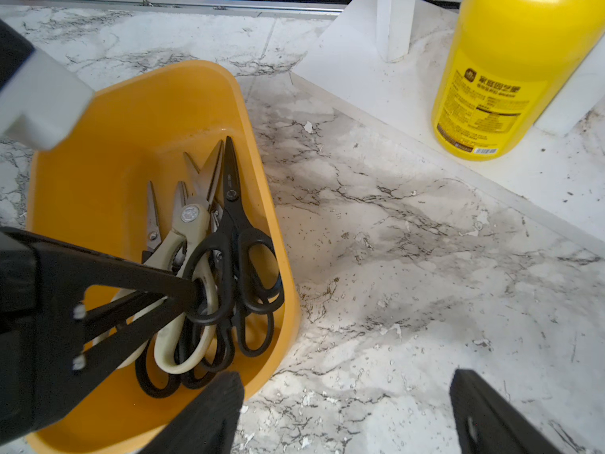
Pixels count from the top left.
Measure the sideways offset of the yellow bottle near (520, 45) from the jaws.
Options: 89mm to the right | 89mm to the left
89mm to the right
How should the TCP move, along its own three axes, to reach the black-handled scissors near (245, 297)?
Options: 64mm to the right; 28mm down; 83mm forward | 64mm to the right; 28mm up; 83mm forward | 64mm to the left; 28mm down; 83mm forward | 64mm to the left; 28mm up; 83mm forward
64mm to the left; 28mm down; 83mm forward
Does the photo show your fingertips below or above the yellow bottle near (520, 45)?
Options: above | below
below
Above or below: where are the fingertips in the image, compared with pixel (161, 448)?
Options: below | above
above
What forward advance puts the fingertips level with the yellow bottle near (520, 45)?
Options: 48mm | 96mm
96mm
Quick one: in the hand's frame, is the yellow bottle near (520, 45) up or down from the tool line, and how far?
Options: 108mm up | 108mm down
108mm up
